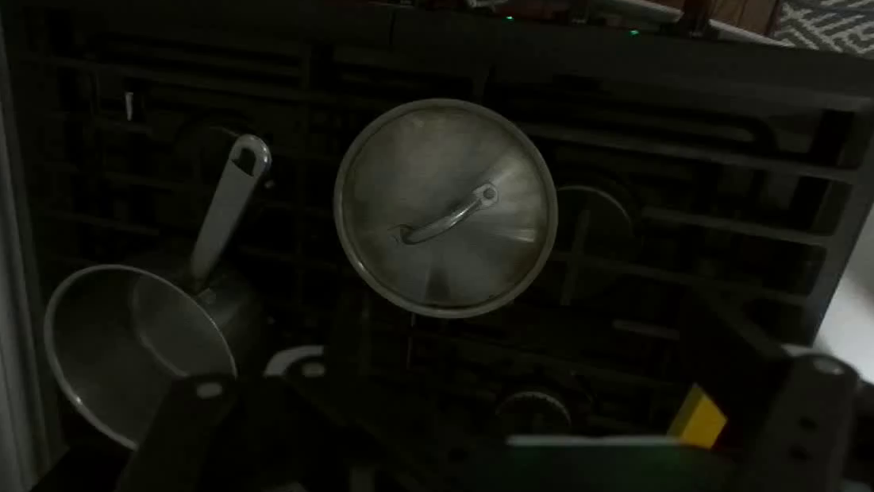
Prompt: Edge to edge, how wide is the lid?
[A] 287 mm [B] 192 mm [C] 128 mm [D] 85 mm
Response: B

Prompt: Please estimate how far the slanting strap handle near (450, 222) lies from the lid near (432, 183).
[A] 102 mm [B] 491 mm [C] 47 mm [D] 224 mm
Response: C

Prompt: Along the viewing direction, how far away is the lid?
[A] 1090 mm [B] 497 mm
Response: B

